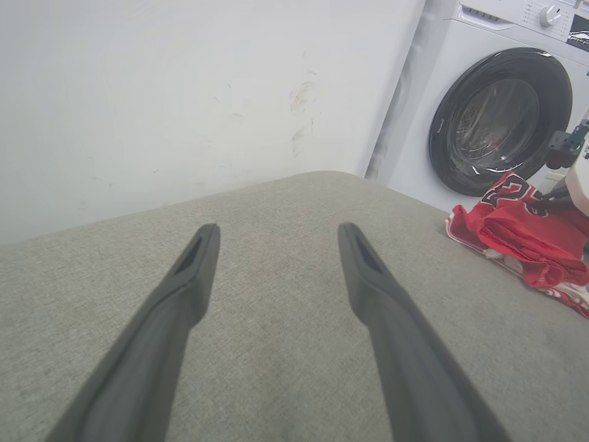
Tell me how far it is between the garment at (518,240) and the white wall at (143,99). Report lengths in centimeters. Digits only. 52.8
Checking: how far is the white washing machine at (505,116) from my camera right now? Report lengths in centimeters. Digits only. 100.3
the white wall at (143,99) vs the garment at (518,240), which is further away white wall
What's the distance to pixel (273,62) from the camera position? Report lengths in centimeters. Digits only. 57.7
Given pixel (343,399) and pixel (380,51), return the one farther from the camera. pixel (380,51)
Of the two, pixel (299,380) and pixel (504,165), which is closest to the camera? pixel (299,380)
